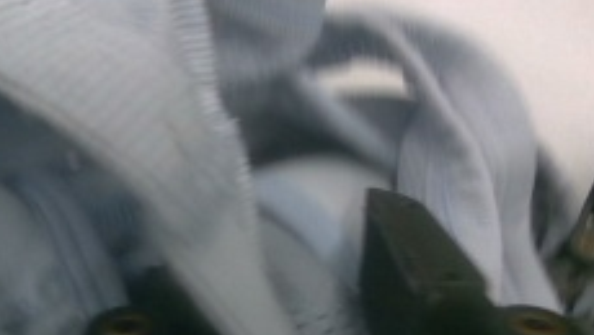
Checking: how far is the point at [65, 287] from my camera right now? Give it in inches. 3.2in
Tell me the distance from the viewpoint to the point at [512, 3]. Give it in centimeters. 32.4cm
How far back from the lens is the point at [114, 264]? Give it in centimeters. 8.6cm
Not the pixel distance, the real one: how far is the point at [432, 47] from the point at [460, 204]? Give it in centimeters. 4.8cm
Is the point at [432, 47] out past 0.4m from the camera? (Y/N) N
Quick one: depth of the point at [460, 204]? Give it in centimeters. 12.3cm
